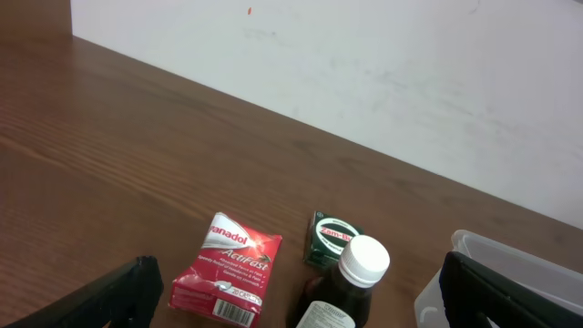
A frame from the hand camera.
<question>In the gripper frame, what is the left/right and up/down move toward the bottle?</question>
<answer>right 3.1cm and down 9.9cm</answer>
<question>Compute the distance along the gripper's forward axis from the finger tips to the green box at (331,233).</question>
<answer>around 19.3cm</answer>
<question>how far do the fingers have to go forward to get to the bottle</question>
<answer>around 7.3cm</answer>
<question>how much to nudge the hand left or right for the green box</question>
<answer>right 4.2cm</answer>
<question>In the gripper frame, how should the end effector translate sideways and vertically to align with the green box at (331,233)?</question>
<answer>right 4.2cm and down 14.3cm</answer>
